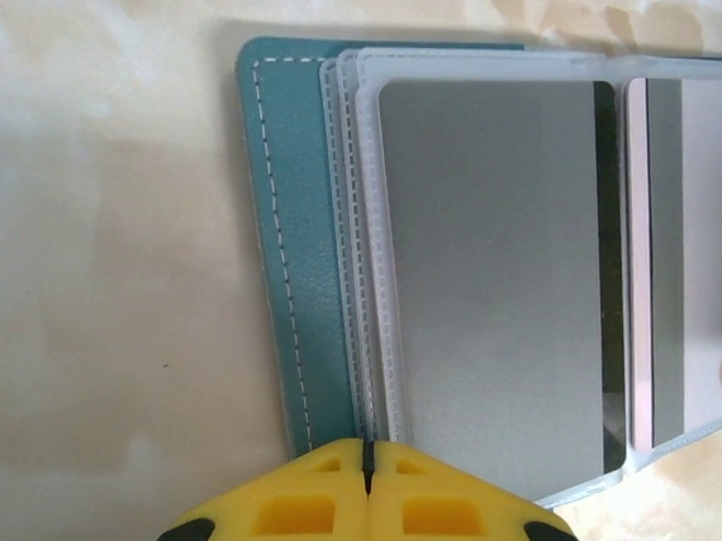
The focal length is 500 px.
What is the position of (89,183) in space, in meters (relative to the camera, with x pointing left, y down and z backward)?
(0.042, -0.014, -0.078)

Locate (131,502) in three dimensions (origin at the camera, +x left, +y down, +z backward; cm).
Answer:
(3.8, 3.8, -8.1)

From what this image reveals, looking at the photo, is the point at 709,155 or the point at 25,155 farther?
the point at 709,155

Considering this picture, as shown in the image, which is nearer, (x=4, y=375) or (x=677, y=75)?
(x=4, y=375)

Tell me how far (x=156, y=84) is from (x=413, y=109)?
4.3 cm

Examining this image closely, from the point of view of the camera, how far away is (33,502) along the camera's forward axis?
75 millimetres

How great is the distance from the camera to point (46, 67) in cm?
7.5

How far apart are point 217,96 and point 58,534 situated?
75 millimetres

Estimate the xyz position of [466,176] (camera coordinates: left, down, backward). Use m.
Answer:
(-0.019, -0.017, -0.091)

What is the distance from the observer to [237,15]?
87 mm

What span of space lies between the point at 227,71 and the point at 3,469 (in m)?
0.072

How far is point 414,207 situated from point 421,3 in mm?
46

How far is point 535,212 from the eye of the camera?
0.098 m

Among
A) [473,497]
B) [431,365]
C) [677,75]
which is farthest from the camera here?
[677,75]

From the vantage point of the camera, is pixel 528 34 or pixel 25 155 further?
pixel 528 34

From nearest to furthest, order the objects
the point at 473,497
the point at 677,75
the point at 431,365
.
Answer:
the point at 473,497 → the point at 431,365 → the point at 677,75

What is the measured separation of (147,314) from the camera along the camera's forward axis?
3.21 inches

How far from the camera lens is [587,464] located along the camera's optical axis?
108mm

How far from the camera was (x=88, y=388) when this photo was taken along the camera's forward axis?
0.256 ft

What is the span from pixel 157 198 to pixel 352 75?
0.038m

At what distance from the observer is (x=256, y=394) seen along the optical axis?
3.52 inches

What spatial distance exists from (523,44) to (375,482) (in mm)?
98

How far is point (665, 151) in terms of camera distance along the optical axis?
111 millimetres
